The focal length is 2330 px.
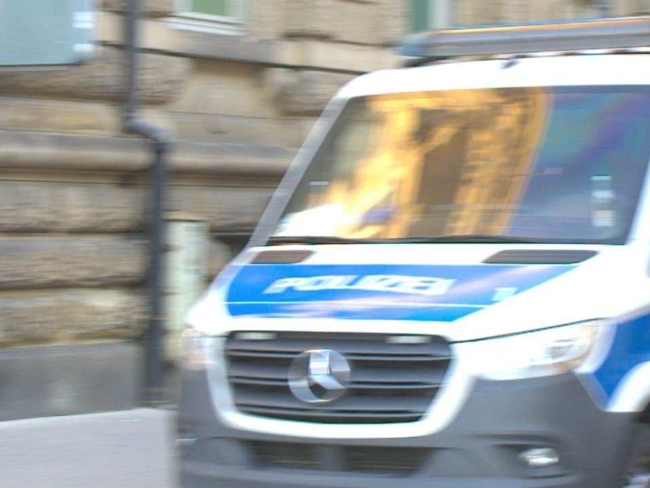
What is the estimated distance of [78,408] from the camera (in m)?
16.5

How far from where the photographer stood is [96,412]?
1659 cm

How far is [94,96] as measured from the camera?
16.7 metres

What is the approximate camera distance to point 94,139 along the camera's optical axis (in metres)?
16.7

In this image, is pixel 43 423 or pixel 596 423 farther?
pixel 43 423

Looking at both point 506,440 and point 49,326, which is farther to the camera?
point 49,326

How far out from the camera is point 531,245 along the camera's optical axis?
9.55 meters

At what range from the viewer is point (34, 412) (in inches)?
630

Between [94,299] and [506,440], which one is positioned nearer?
[506,440]

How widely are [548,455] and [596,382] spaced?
36 centimetres

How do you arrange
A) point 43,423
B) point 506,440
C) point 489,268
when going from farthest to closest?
point 43,423 > point 489,268 > point 506,440

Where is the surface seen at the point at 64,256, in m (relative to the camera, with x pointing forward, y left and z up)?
(16.26, 1.82, -0.09)

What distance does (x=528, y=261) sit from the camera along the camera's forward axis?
9.43m

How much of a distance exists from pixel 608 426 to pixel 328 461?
3.61 feet

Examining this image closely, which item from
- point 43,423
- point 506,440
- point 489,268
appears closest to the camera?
point 506,440

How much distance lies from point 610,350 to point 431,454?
0.83 meters

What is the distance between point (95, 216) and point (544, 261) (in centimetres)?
757

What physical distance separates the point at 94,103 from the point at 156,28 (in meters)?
0.93

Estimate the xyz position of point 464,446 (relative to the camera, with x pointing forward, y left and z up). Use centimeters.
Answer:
(885, -52, -76)

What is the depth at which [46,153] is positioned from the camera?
1599 cm

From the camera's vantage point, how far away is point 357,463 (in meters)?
9.07

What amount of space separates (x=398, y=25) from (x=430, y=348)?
11906 mm

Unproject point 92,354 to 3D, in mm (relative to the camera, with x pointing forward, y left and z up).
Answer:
(16544, 1653, -780)
